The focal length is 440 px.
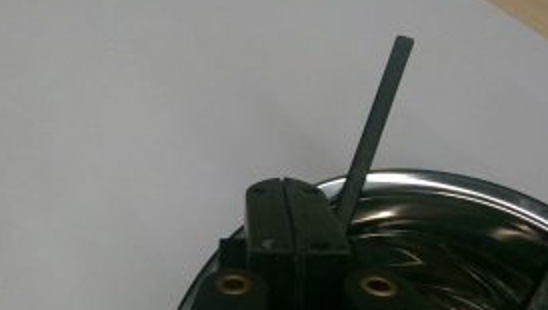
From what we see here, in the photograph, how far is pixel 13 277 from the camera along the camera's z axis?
0.17 meters

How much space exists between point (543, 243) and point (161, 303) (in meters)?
0.13

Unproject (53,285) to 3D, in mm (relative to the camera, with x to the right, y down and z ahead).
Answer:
(-89, 52, 164)

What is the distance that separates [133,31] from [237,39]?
2.29 inches

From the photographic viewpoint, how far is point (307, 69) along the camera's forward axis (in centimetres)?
22.4

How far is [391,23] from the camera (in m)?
0.24

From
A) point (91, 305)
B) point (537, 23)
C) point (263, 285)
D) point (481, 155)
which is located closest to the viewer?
point (263, 285)

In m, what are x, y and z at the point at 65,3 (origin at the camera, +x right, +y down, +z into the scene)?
(-0.123, -0.089, 0.250)

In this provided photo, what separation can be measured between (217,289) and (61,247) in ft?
0.44

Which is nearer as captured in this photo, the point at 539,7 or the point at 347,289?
the point at 347,289

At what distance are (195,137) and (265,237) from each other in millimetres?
129

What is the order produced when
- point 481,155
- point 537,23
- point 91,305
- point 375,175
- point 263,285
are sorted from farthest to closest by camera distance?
point 537,23 → point 481,155 → point 91,305 → point 375,175 → point 263,285

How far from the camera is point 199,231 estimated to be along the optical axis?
0.18 meters

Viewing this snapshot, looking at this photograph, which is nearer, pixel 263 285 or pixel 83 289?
pixel 263 285

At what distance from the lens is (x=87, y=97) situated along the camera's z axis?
21.4 cm

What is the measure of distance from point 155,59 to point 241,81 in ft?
0.16

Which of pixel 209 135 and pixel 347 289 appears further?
pixel 209 135

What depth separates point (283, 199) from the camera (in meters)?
0.10

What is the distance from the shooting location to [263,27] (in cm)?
23.9

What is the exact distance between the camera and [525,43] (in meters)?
0.23

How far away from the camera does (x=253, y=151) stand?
0.20 metres

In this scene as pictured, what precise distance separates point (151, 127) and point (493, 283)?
0.501 feet

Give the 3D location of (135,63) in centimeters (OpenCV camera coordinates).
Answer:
(-7.3, -4.8, 22.6)
